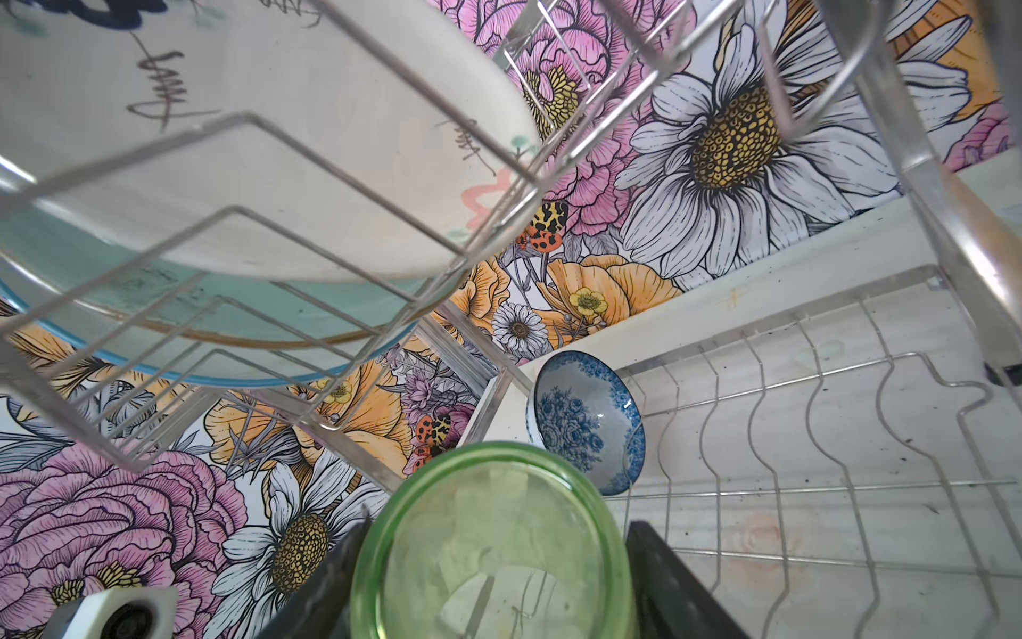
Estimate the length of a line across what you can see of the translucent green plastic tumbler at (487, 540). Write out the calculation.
True span: about 5.7 cm
Edges: (367, 540), (623, 540)
Span in the image = 623 - 367 = 256 px
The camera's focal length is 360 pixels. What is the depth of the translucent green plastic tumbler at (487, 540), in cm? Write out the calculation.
Distance from the camera = focal length * true span / span in the image = 360 * 5.7 / 256 = 8.0 cm
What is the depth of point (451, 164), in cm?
16.3
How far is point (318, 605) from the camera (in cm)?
6.5
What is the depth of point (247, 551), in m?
0.535
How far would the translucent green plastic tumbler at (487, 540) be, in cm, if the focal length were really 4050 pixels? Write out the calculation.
Distance from the camera = focal length * true span / span in the image = 4050 * 5.7 / 256 = 90.2 cm
